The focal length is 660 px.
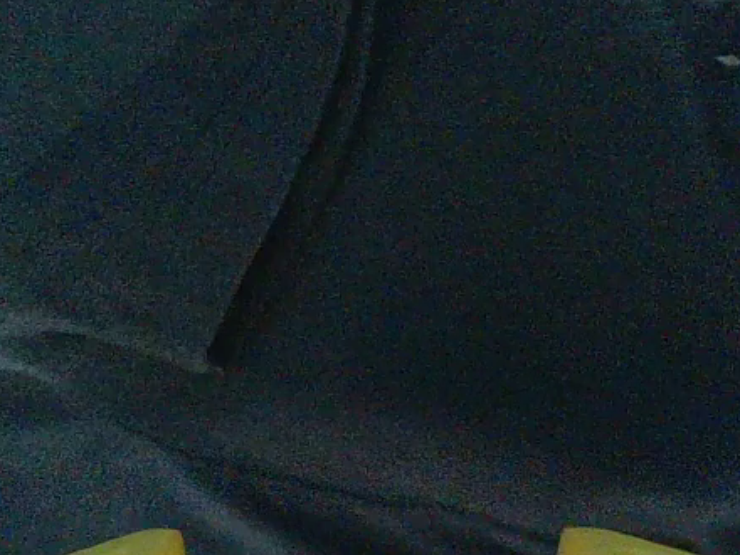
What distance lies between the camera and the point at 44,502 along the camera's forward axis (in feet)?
0.60

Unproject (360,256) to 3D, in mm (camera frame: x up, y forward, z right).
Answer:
(5, 160, -2)

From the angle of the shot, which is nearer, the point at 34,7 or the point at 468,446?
the point at 468,446

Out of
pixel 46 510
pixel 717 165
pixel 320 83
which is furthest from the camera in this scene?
pixel 46 510

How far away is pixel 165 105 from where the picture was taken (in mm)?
173

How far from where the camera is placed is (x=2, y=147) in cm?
18.6

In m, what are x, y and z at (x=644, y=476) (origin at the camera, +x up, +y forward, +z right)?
(-0.044, 0.143, 0.061)

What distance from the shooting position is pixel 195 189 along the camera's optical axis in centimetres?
17.1

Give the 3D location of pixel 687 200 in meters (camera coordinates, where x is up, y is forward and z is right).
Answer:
(0.016, 0.142, 0.068)

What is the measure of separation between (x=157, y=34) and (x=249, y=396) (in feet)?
0.32

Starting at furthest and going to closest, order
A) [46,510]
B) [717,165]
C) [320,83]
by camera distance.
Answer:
[46,510] → [320,83] → [717,165]

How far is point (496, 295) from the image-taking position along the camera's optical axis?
0.498 feet

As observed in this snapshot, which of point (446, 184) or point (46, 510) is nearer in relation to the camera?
point (446, 184)

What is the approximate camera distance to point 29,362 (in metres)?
0.18

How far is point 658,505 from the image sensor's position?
14.2 cm

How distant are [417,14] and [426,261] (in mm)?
57

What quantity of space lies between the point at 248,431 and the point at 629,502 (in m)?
0.09

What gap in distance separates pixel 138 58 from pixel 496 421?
0.427 ft

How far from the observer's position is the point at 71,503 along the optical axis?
0.18 metres

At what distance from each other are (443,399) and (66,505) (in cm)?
11.2

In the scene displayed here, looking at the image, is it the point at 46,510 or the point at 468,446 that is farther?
the point at 46,510

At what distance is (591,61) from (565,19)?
11 mm

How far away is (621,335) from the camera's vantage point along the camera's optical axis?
0.476 feet
